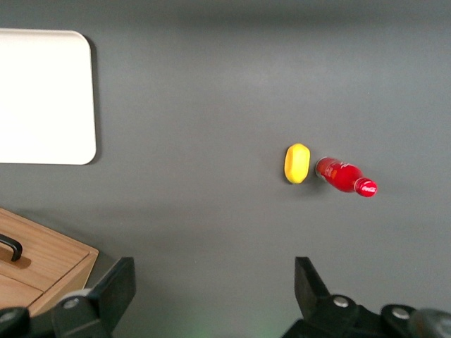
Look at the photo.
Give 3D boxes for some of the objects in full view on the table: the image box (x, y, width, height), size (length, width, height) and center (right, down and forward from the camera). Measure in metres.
red bottle: [316, 157, 61, 40]; [0.042, 0.040, 0.191]; [0.206, 0.008, 0.493] m
yellow capsule container: [285, 143, 25, 41]; [0.080, 0.045, 0.040]; [0.148, -0.014, 0.566] m

